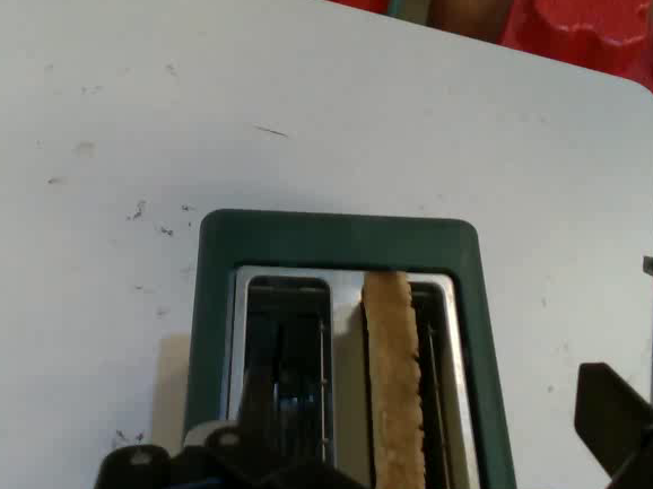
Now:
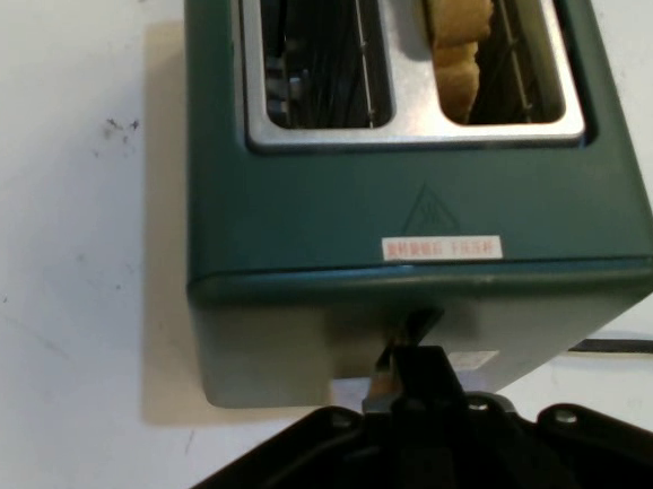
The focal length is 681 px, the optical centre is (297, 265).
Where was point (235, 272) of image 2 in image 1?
out of view
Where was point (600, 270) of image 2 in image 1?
out of view
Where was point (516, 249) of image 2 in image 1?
out of view
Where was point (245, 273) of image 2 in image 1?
out of view
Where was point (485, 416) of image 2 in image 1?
out of view
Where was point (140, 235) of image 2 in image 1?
out of view
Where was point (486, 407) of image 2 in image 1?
out of view
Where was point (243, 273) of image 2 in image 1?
out of view
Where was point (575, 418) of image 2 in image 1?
out of view
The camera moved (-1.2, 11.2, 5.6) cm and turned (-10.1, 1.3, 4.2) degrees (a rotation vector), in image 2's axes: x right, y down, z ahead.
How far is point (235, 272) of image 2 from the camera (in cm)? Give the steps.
Match in image 1: out of view, so can't triangulate
Depth by eye ~ 17.1 cm
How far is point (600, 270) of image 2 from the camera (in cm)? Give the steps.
Match in image 1: out of view, so can't triangulate
Depth by eye ~ 17.6 cm
